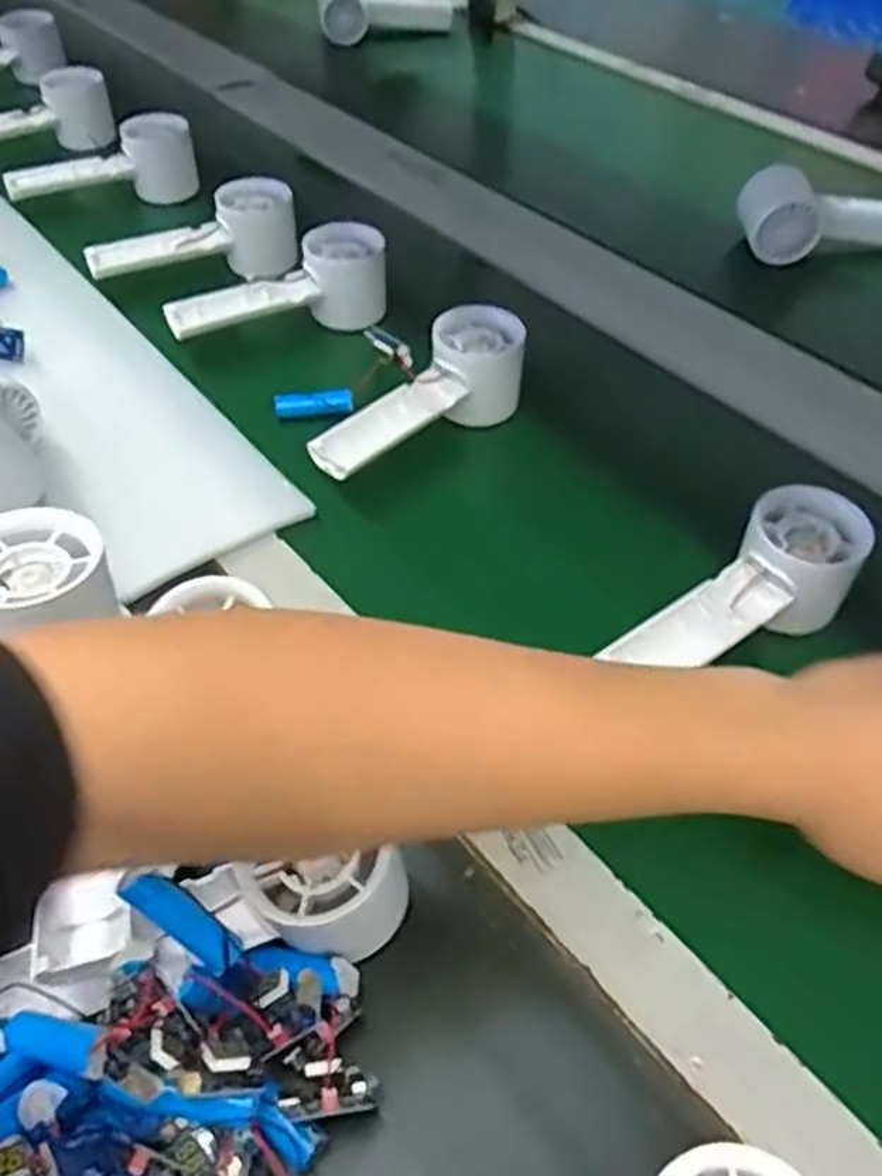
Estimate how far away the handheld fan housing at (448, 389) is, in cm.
54.9
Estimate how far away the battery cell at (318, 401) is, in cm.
57.9
